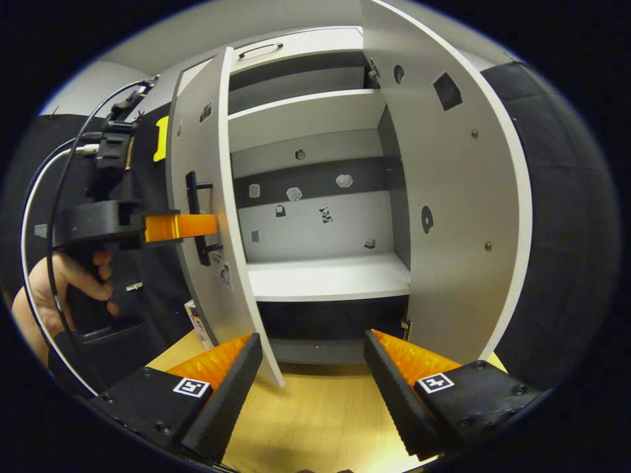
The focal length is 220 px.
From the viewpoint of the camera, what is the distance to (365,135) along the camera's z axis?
1.872ft

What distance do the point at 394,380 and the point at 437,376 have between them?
0.072ft

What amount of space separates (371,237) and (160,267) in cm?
103.1

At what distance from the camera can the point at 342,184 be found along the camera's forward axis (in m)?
0.609

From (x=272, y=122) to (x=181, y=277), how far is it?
101.5cm

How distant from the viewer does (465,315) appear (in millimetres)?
150

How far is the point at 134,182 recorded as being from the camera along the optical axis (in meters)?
0.704

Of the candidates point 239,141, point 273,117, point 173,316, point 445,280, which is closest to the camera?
point 445,280

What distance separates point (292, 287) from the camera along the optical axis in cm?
44.9

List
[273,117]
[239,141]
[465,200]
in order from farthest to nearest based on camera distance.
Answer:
[239,141] → [273,117] → [465,200]

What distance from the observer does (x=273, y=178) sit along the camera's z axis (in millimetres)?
636

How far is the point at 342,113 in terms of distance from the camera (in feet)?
1.467

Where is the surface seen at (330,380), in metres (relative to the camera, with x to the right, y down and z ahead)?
(0.045, 0.435, 0.435)

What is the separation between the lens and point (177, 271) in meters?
0.965

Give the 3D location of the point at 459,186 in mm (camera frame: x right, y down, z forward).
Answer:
(133, -53, 156)

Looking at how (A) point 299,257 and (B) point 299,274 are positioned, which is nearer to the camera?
(B) point 299,274

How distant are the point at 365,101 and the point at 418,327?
53.0cm

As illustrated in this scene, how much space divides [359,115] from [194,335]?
1.010 m

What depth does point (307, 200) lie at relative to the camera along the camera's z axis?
63.4 cm

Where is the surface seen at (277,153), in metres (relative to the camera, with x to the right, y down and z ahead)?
(-0.119, -0.303, 0.619)

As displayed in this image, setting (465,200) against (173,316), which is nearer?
(465,200)

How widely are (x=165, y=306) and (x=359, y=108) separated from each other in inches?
50.90
